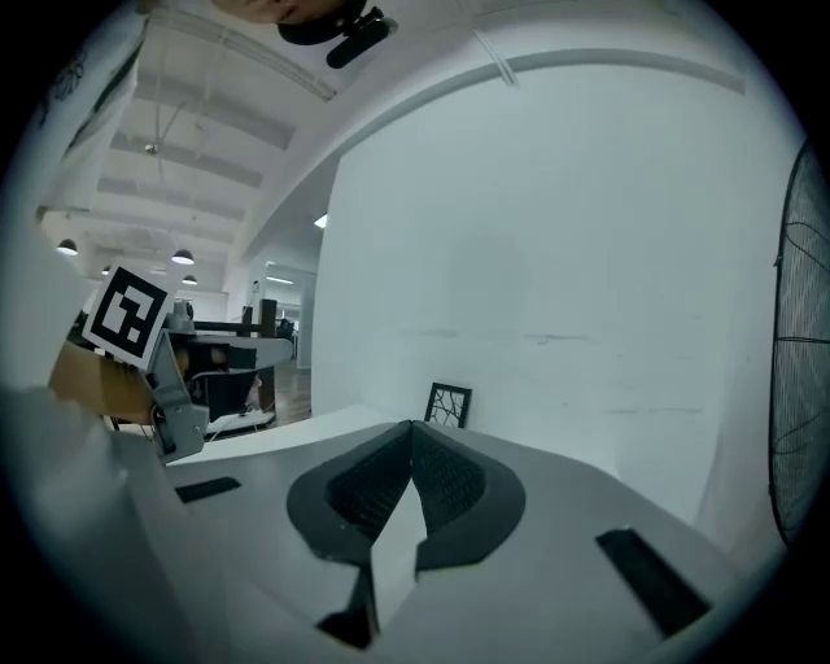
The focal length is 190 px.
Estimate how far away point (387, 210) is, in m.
0.70
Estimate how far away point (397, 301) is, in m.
0.63
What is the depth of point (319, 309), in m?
0.93
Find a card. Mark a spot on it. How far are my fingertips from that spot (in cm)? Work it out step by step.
Where the fingertips would meet: at (402, 418), depth ≈ 10.7 cm
Card: at (448, 406), depth ≈ 48.7 cm
Forward = object depth − fingertip depth = 48.7 − 10.7 = 38.0 cm
Right of the fingertips ≈ 9.5 cm
Down from the fingertips ≈ 15.6 cm
Straight-line distance = √(forward² + right² + down²) = √(38.0² + 9.5² + 15.6²) = 42.2 cm
